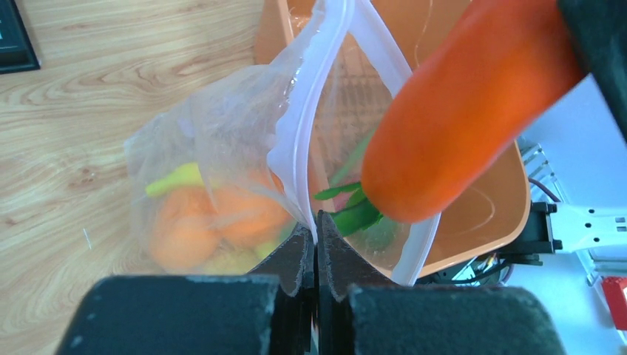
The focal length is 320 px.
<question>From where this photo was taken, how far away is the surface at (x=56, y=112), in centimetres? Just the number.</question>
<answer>34.2</answer>
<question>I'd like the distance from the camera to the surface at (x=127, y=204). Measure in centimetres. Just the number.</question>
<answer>35.3</answer>
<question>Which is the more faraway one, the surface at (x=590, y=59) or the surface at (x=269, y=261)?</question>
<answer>surface at (x=269, y=261)</answer>
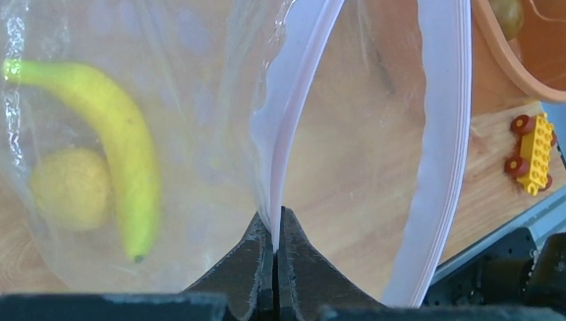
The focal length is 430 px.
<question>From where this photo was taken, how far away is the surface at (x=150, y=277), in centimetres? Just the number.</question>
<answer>35.2</answer>
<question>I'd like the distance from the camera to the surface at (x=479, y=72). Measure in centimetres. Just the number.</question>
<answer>38.4</answer>
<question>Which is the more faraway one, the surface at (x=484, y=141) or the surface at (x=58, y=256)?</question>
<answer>surface at (x=484, y=141)</answer>
